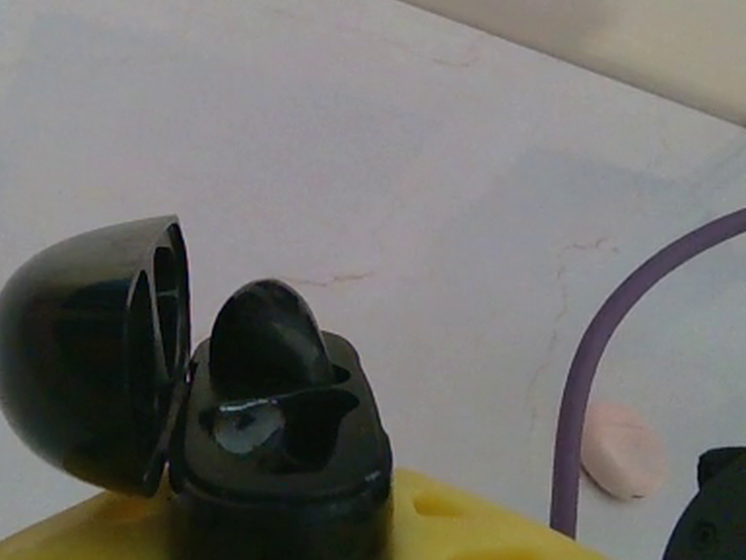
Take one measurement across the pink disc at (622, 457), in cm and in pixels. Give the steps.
True span ≈ 4.6 cm
Endpoints: (619, 498), (628, 407)
Span in pixels = sqrt((628 - 619)^2 + (498 - 407)^2) = 91 px
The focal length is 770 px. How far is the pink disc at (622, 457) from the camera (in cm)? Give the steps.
Depth = focal length * true span / span in pixels = 770 * 4.6 / 91 = 38.9 cm
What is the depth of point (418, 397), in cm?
35.3
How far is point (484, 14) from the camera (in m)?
0.673
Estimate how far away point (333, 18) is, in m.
0.537
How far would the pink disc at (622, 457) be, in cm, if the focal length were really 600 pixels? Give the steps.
Depth = focal length * true span / span in pixels = 600 * 4.6 / 91 = 30.3 cm
